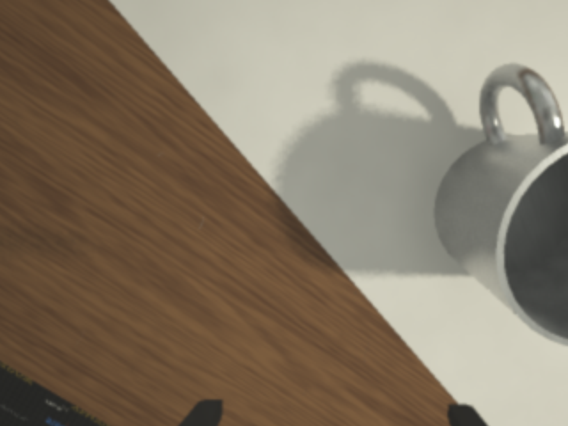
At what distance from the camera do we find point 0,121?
0.938 feet

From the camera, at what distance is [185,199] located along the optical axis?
280 millimetres

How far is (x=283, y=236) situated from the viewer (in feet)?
0.909

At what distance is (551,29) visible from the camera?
0.240m

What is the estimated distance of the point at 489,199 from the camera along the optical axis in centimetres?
17.7

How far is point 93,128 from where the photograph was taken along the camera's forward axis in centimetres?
28.0

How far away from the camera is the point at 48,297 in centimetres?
30.1

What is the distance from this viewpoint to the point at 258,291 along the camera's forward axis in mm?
284

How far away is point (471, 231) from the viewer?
0.191 m
